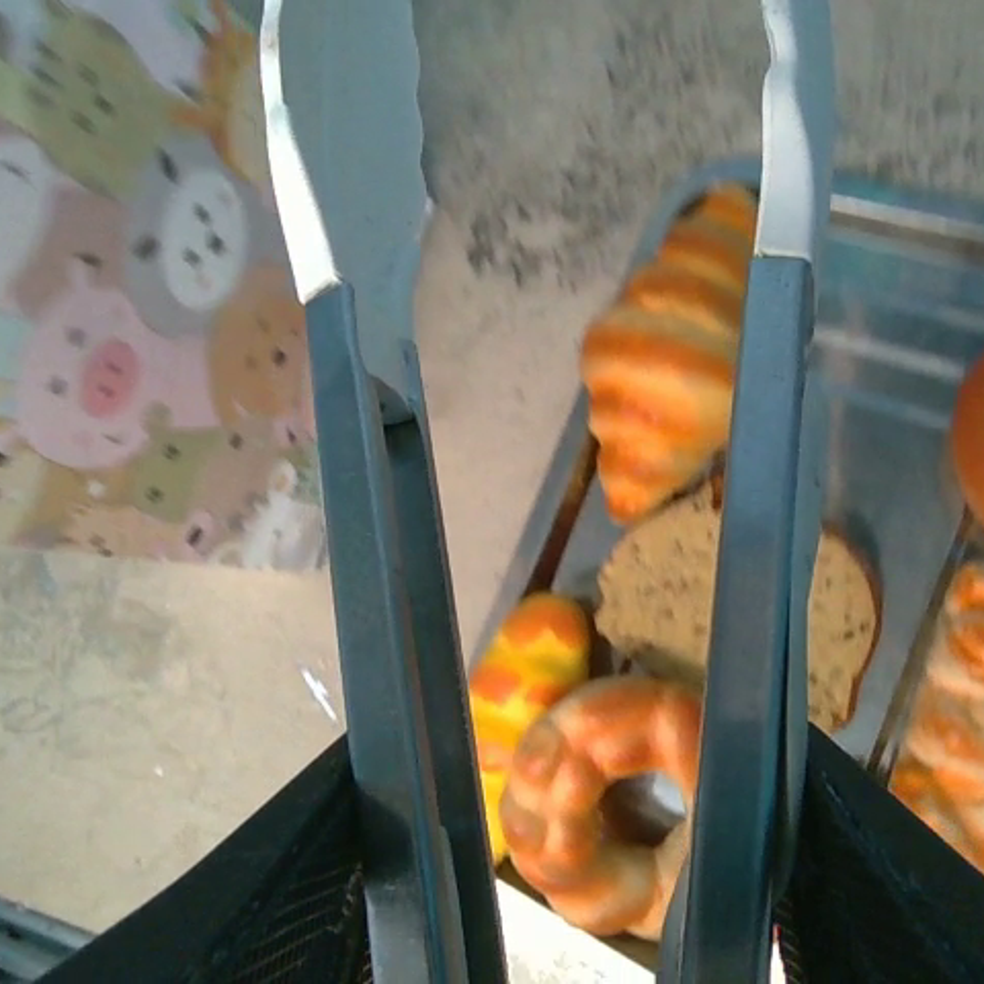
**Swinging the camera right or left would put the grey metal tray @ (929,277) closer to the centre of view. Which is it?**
Right

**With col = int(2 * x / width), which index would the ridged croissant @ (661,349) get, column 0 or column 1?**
Column 1

